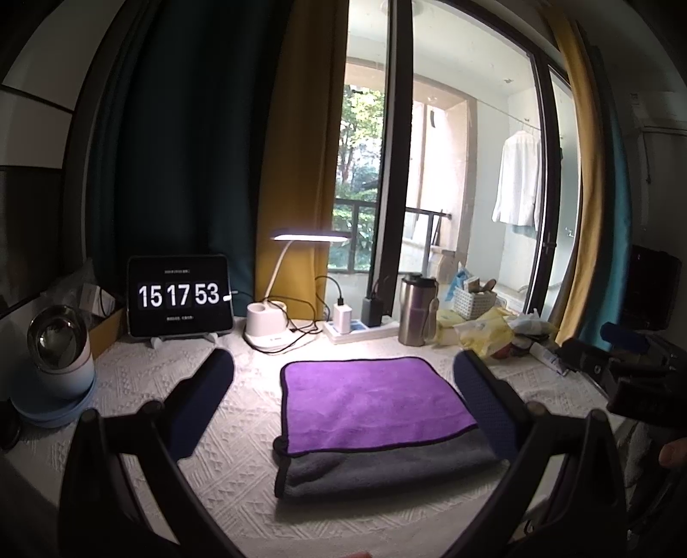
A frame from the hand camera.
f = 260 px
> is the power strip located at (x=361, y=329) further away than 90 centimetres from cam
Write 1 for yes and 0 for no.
0
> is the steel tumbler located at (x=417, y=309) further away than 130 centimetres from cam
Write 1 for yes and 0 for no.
0
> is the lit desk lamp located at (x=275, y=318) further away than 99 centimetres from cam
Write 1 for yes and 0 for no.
0
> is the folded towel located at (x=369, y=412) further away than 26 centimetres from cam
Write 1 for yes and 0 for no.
1
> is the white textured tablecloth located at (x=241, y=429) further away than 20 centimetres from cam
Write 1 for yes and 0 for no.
1
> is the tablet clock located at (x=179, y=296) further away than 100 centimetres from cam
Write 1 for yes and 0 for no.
0
